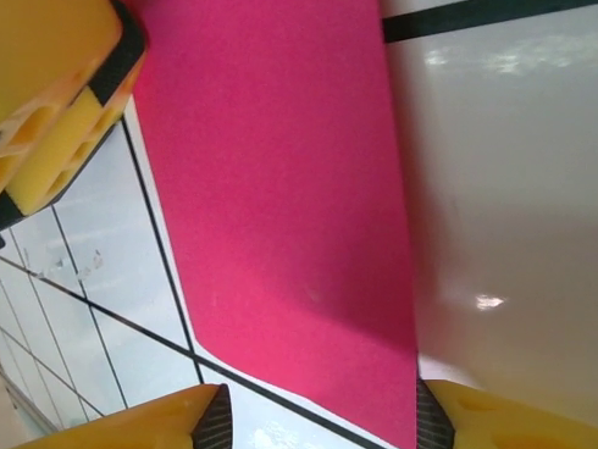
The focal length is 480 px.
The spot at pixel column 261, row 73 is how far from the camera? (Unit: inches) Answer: Around 4.1 inches.
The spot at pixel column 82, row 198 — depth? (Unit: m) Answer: Maybe 0.206 metres.
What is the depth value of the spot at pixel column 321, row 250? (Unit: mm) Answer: Depth: 112 millimetres.
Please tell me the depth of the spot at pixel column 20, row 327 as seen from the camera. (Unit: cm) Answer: Roughly 42.3 centimetres from the viewpoint.
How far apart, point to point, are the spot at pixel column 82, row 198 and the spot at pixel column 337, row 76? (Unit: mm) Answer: 152 millimetres
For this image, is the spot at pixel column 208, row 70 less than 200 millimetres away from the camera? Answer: yes
